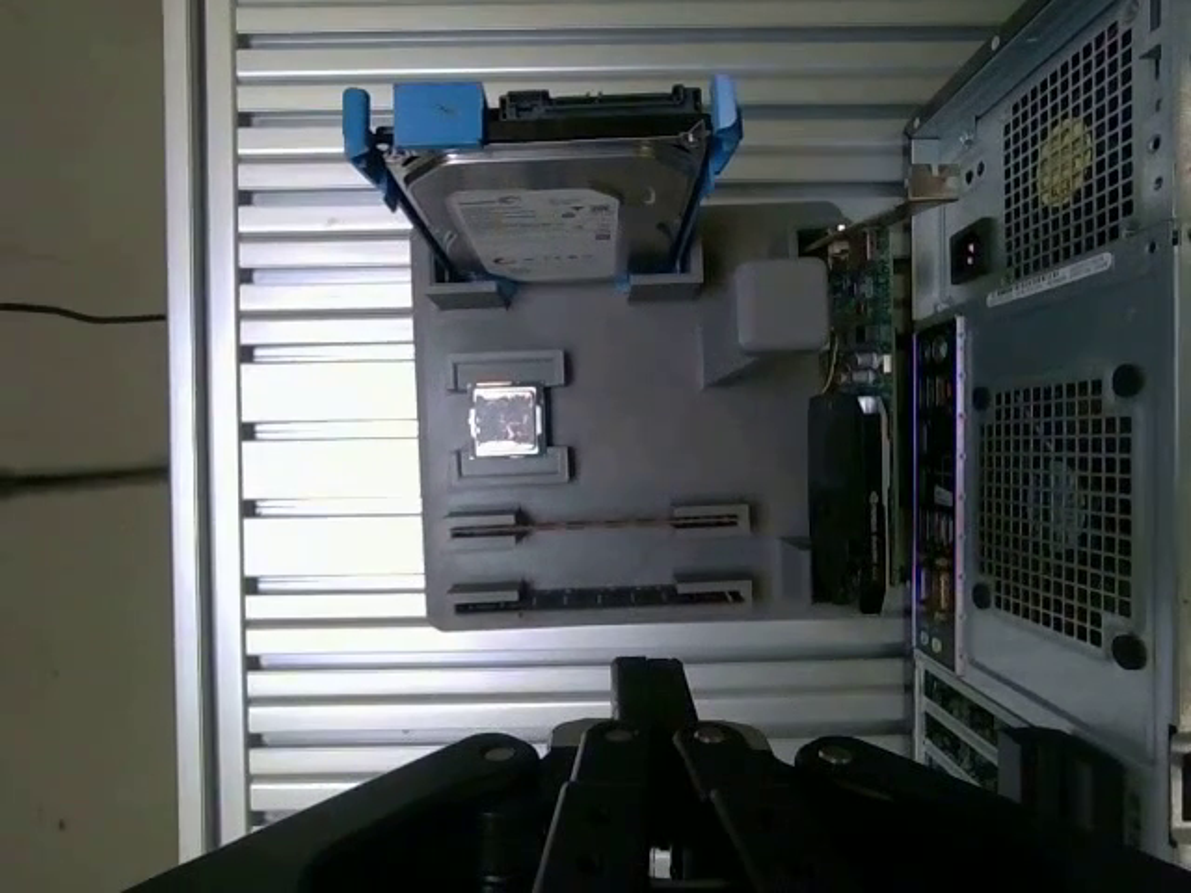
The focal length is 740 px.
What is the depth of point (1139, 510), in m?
0.217
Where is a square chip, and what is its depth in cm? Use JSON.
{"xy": [505, 417], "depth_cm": 35.2}
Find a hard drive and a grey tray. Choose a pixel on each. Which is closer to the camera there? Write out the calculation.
Hard drive: at (538, 196), depth ≈ 24.9 cm
Grey tray: at (616, 400), depth ≈ 36.3 cm
Compare the depths: 24.9 < 36.3
Closer: hard drive
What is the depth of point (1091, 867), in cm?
7.8
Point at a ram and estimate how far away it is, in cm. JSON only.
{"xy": [598, 521], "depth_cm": 36.2}
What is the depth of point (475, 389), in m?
0.352
